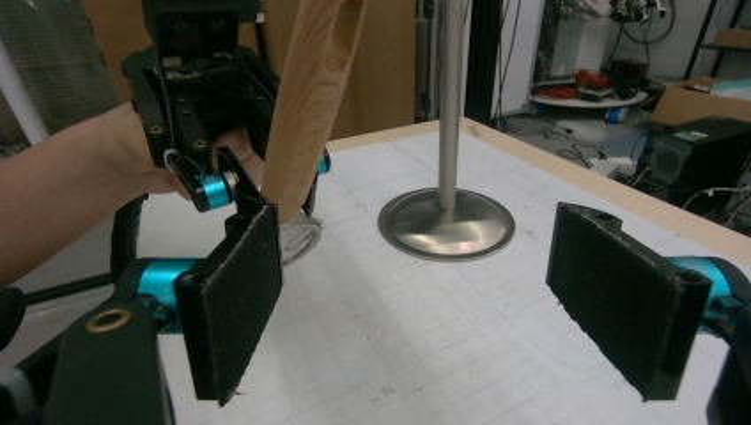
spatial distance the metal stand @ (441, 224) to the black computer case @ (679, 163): 142.6 cm
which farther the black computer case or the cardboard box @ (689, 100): the cardboard box
